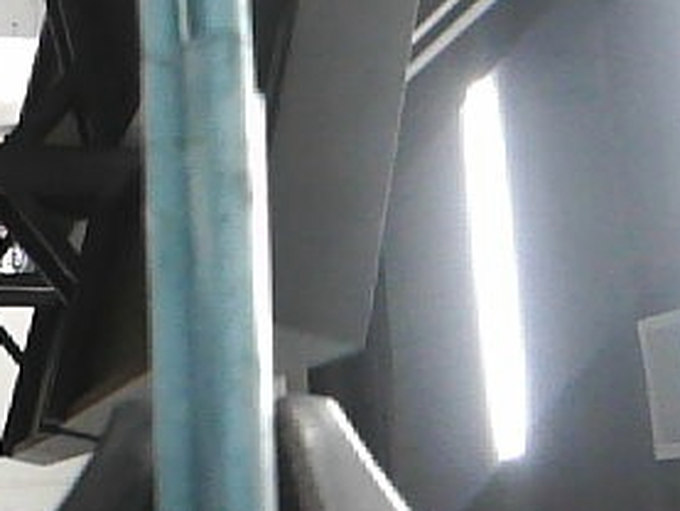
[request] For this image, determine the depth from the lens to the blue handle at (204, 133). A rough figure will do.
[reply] 97 millimetres
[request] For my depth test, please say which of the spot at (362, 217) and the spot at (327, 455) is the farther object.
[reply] The spot at (362, 217)
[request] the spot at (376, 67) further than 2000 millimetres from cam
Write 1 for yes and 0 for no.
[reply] 0
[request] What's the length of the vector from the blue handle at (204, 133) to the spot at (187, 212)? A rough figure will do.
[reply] 7 millimetres
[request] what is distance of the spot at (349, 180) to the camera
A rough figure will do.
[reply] 965 millimetres
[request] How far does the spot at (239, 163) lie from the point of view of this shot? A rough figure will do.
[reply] 96 millimetres
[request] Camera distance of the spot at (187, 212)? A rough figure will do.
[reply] 99 millimetres
